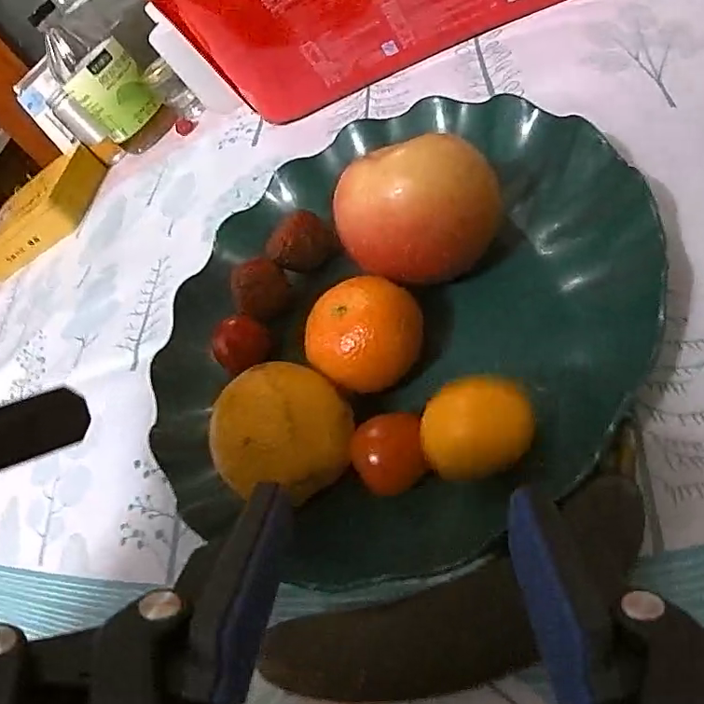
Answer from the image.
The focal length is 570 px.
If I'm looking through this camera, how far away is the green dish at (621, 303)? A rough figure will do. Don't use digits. seven inches
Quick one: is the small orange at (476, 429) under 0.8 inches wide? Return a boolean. false
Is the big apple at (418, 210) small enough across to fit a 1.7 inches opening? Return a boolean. false
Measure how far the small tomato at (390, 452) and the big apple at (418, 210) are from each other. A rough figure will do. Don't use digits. three inches
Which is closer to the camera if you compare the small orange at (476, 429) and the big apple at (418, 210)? the small orange
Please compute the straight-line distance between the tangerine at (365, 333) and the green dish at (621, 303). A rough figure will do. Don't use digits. four inches
